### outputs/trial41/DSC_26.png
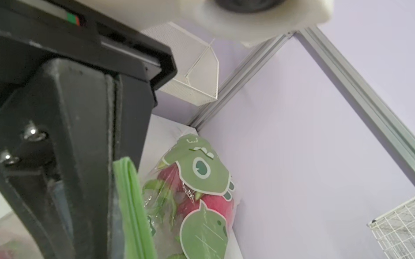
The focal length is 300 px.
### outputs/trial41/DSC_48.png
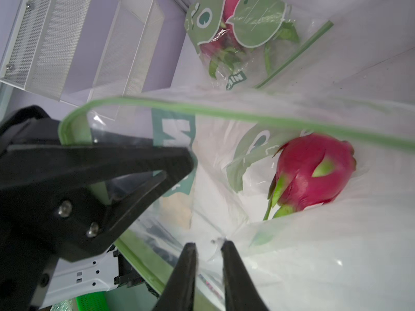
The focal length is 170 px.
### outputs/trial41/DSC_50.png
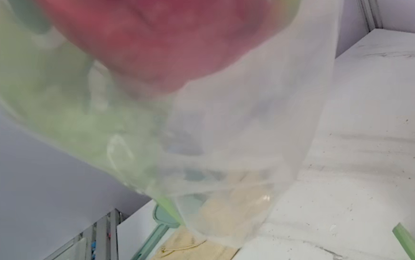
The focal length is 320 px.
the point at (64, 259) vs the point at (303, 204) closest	the point at (303, 204)
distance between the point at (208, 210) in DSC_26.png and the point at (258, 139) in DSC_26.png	0.282 m
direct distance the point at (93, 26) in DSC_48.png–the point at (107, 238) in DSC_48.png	0.604 m
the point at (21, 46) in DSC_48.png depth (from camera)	0.401 m
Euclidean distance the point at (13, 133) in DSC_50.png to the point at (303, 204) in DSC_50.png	0.523 m
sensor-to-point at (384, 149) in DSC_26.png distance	0.588 m
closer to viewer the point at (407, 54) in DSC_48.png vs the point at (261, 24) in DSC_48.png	the point at (407, 54) in DSC_48.png
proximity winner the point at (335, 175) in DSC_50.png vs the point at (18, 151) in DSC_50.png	the point at (335, 175) in DSC_50.png
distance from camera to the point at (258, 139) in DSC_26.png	0.794 m
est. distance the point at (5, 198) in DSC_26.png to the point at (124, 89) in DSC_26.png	0.063 m
